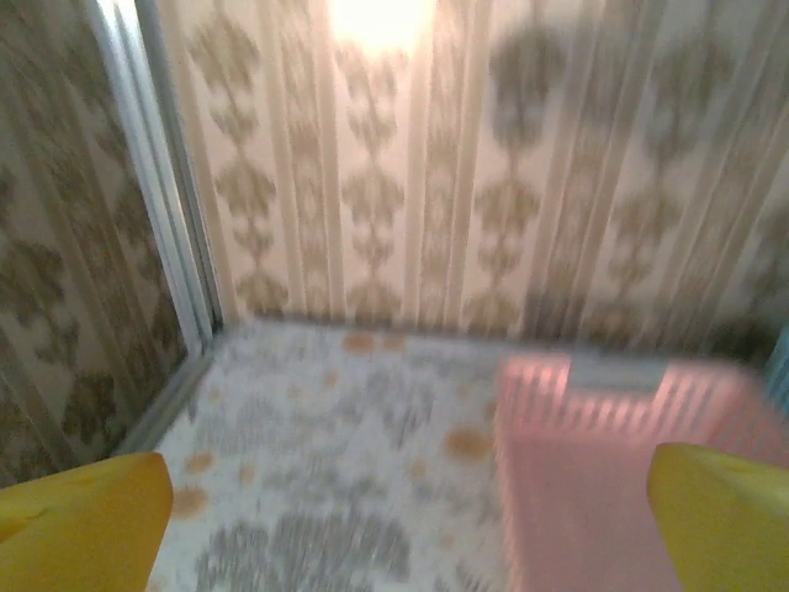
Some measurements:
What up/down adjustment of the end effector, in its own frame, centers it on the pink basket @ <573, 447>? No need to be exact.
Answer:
Go 0.24 metres down.
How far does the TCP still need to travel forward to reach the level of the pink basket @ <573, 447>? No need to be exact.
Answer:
0.26 metres or so.
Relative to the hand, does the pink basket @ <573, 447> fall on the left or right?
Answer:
For the pink basket @ <573, 447>, it's right.
